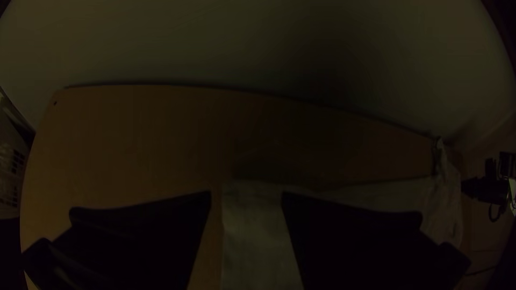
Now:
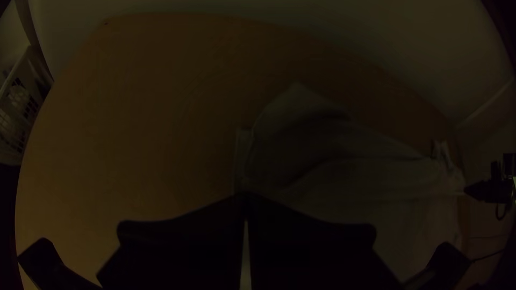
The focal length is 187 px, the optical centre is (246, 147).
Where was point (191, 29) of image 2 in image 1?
[148, 122]
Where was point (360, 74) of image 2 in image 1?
[381, 154]
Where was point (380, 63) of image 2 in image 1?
[401, 113]
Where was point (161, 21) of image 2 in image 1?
[113, 101]
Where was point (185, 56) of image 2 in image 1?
[144, 189]
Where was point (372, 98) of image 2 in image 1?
[391, 190]
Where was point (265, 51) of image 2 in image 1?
[257, 163]
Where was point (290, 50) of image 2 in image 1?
[294, 147]
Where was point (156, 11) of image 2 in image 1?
[109, 75]
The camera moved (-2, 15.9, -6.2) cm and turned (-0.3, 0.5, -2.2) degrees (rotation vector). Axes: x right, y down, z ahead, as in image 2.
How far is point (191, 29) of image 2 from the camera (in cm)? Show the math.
In image 1: (148, 122)
Lens distortion: too large to triangulate
Estimated depth: about 24.8 cm
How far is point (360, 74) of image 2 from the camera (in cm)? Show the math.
In image 1: (381, 154)
Lens distortion: too large to triangulate
Estimated depth: about 29.1 cm
